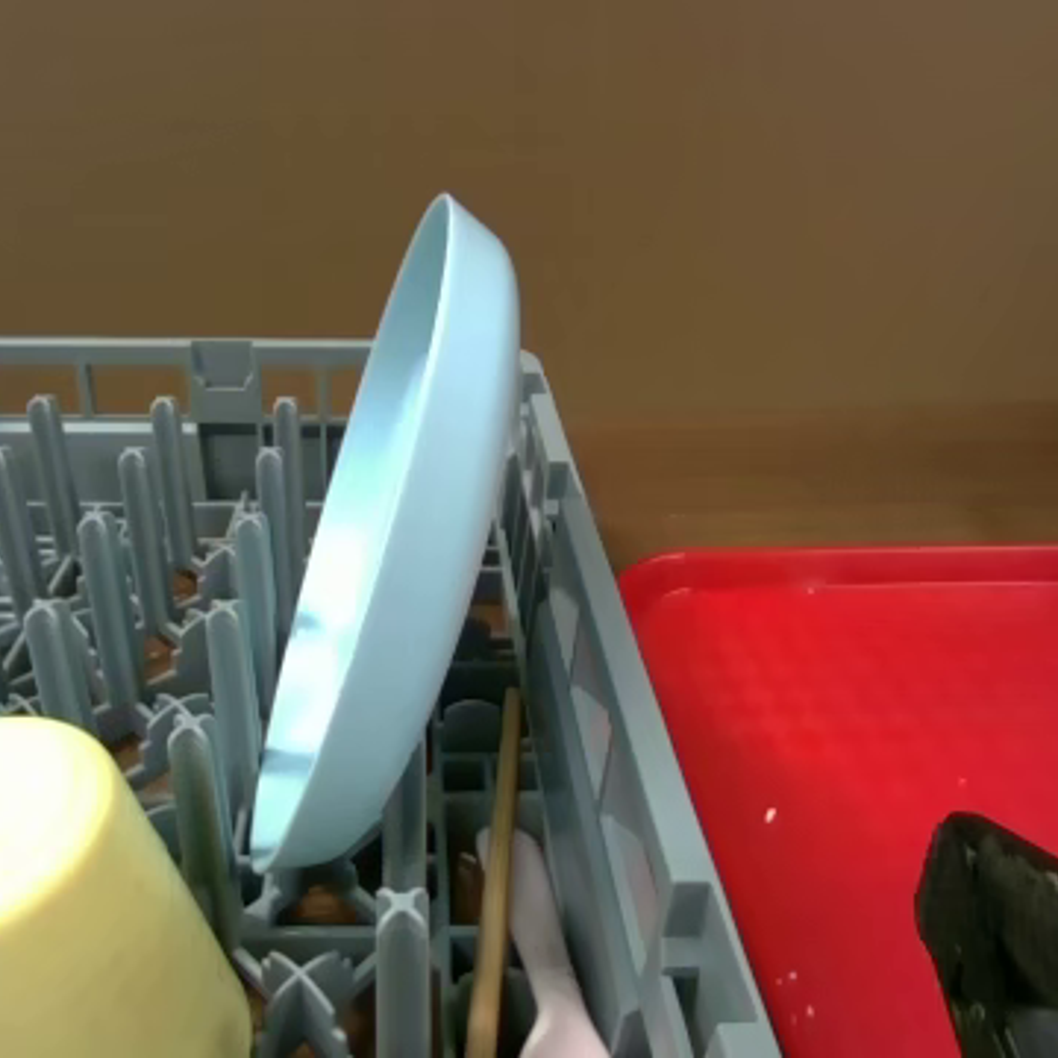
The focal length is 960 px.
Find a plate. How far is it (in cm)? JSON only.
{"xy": [389, 530], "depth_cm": 17.4}
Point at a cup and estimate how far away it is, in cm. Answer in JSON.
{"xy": [13, 880], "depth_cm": 15.7}
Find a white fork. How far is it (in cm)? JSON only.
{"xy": [545, 941], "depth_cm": 24.6}
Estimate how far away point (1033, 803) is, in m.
0.34
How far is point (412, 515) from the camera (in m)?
0.17
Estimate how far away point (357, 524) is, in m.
0.34
